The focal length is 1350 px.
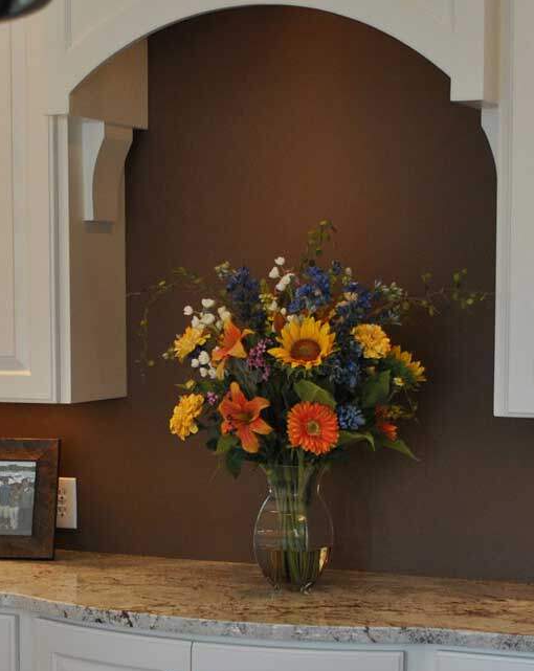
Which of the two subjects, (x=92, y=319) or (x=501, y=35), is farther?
(x=92, y=319)

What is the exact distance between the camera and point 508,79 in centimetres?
263

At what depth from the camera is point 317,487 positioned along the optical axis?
2.83 m

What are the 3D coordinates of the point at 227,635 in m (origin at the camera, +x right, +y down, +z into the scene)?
(-0.08, 0.57, 2.61)

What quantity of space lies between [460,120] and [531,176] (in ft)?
1.19

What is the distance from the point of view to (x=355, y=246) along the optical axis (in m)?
3.06

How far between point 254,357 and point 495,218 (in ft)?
2.10

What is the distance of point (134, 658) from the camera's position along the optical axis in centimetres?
270

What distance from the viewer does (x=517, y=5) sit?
8.57 ft

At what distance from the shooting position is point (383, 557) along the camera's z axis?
3069mm

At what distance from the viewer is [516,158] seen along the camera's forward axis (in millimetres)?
2640

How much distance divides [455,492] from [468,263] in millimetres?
506

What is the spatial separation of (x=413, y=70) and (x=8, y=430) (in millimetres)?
1349

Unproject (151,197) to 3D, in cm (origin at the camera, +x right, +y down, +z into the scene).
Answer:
(-28, -33, 323)

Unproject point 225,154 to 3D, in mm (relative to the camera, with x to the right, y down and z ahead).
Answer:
(-97, -426, 3157)

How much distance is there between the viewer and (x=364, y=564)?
3082 millimetres

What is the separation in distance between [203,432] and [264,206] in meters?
0.56

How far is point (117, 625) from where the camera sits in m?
2.71

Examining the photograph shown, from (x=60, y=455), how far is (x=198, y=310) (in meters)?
0.52

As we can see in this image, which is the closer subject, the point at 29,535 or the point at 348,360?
the point at 348,360

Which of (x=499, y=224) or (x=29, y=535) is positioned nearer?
(x=499, y=224)
